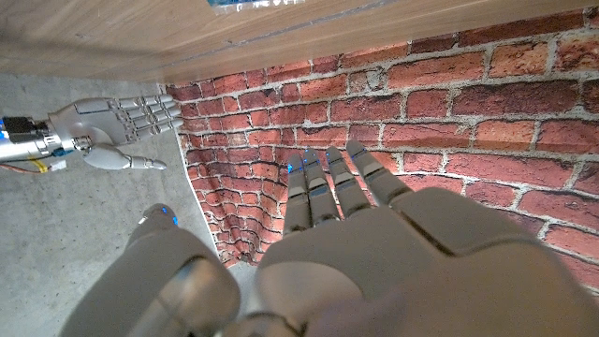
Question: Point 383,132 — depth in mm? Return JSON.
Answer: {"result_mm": 554}

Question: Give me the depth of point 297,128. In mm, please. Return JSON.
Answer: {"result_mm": 723}

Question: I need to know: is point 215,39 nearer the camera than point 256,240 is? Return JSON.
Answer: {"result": true}

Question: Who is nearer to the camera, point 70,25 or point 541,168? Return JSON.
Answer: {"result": "point 70,25"}

